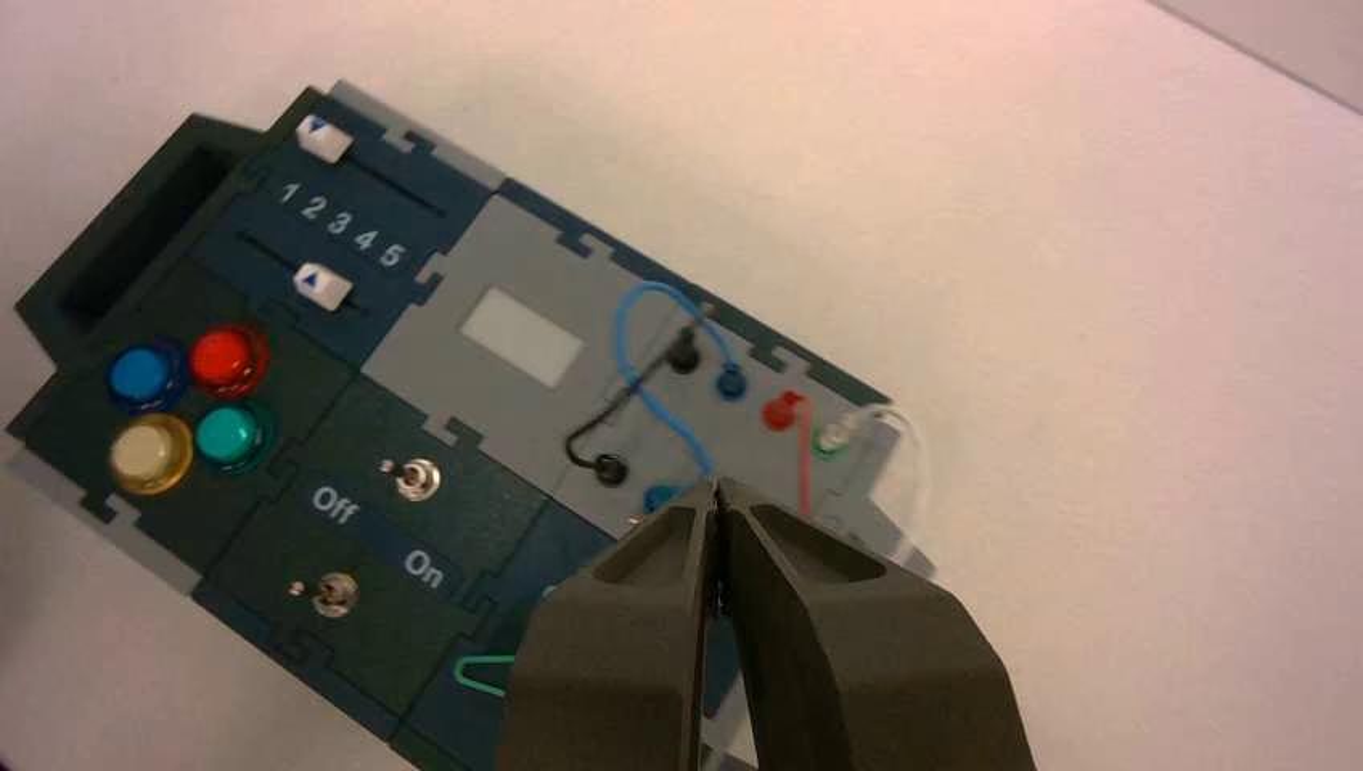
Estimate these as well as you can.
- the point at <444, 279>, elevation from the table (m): 0.085
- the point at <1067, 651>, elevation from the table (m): 0.000
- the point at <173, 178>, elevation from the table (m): 0.087
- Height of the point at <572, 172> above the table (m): 0.000
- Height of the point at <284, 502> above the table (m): 0.085
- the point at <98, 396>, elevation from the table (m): 0.086
